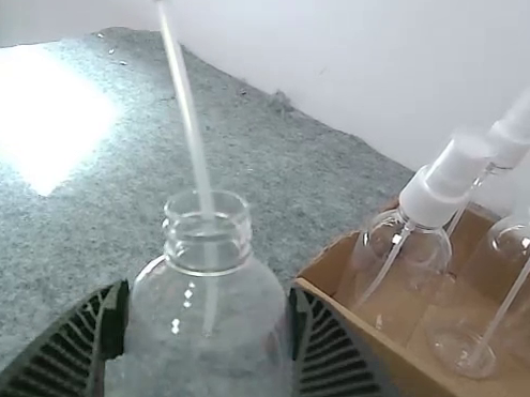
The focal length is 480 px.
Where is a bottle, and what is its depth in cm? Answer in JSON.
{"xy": [208, 338], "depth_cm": 11.4}
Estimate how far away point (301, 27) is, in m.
0.514
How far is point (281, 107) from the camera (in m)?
0.548
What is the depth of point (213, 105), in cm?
53.1
